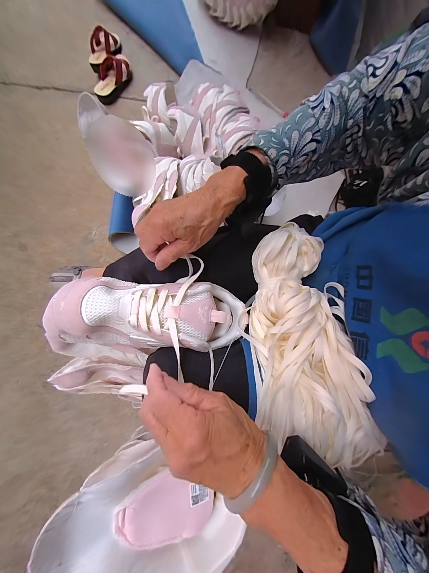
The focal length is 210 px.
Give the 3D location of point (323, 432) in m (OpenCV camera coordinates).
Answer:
(0.128, 0.172, 0.245)

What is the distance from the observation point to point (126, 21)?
3.345 ft

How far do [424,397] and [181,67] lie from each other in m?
1.557

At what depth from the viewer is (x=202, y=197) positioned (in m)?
0.239

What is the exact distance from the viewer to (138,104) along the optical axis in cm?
91.8

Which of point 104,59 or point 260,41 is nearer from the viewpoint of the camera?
point 104,59

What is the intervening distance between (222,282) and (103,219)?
0.609 m

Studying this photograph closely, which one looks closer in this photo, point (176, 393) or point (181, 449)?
point (181, 449)

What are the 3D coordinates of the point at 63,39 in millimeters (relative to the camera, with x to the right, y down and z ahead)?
(-740, -1214, 1025)

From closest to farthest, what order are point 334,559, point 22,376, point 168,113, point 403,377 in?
1. point 334,559
2. point 403,377
3. point 168,113
4. point 22,376

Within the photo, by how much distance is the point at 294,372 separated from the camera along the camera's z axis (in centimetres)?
24.8

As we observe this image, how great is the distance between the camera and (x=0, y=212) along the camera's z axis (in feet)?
2.419

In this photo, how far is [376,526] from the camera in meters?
0.177

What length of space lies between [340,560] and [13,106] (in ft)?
4.860

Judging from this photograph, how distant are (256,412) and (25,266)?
832 mm

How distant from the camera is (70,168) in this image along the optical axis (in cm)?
79.3

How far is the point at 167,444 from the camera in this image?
0.161 m

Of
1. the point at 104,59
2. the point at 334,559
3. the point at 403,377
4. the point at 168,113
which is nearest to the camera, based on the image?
the point at 334,559

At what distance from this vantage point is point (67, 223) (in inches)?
29.36

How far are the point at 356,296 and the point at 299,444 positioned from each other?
7.28 inches

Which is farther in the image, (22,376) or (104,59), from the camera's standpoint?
(104,59)

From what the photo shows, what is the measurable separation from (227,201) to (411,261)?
19.4cm

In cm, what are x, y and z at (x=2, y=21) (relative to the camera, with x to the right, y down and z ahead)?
(-99.5, -124.6, 98.0)
